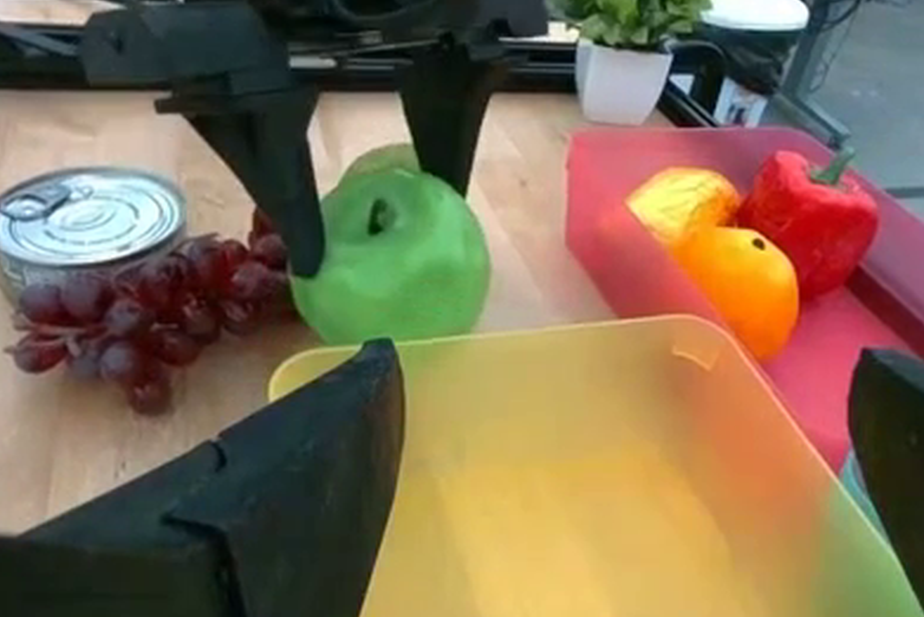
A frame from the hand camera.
fingertip distance (the tin can at x=79, y=223) (inches) = 13.4
